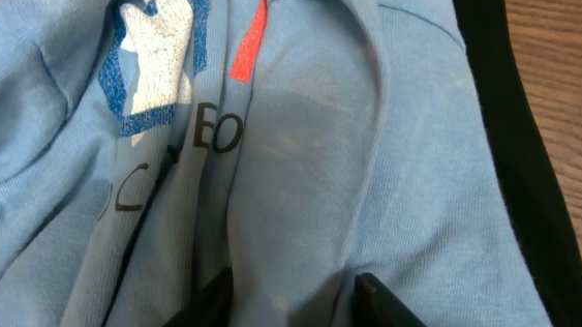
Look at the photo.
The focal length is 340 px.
Along the camera's viewing axis, pixel x=537, y=102 is 13.6 cm out.
From where the picture was taken, pixel x=102, y=206 is about 10.8 cm away.
The distance from the camera to pixel x=283, y=60 comes out to 10.7 cm.
In camera coordinates, pixel x=351, y=302 has a depth of 9.4 cm.
Pixel x=86, y=69 appears at a camera distance of 11.0 cm.
From the lens, pixel x=171, y=93 is about 10.5 cm away.
